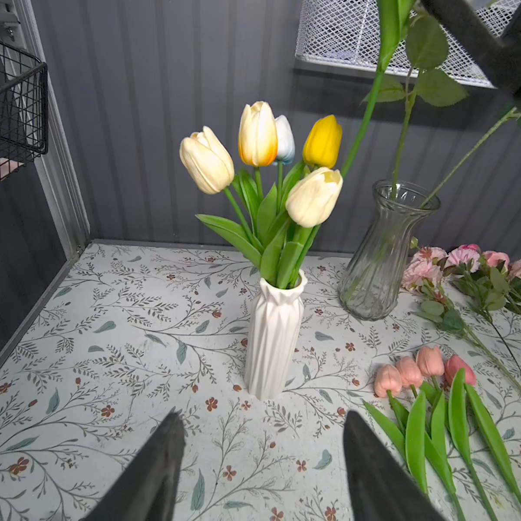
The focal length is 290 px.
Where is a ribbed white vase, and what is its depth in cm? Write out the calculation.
Position in the image: (279, 306)
Edges: (249, 329), (298, 338)
Apparent size = sqrt((298 - 249)**2 + (338 - 329)**2) = 50 px
True size ~ 5.6 cm
Depth = focal length * true size / apparent size = 290 * 5.6 / 50 = 32.5 cm
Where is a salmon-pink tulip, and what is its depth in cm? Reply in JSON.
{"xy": [389, 380], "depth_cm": 40.3}
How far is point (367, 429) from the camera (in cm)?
8.4
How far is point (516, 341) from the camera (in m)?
0.523
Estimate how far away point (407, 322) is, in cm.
53.3
